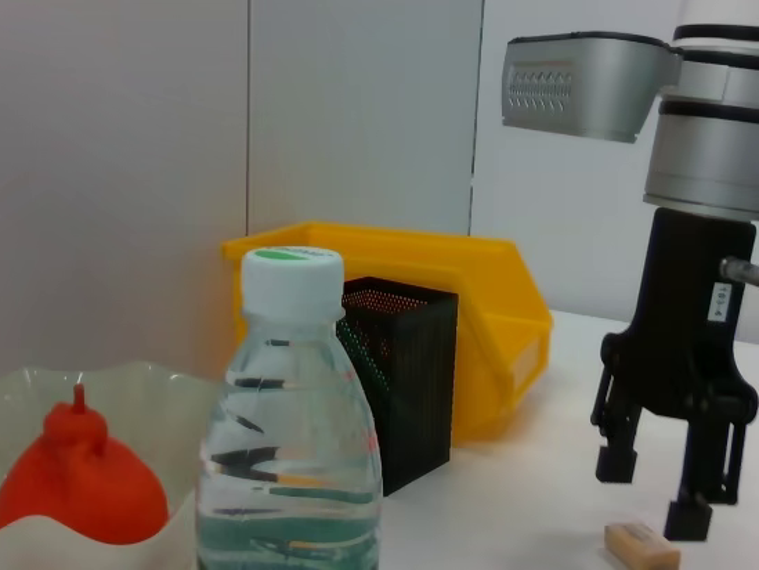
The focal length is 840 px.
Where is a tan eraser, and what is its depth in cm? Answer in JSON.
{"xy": [643, 545], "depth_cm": 41.9}
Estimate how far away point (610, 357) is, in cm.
40.7
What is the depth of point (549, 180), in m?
0.952
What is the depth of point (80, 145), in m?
0.544
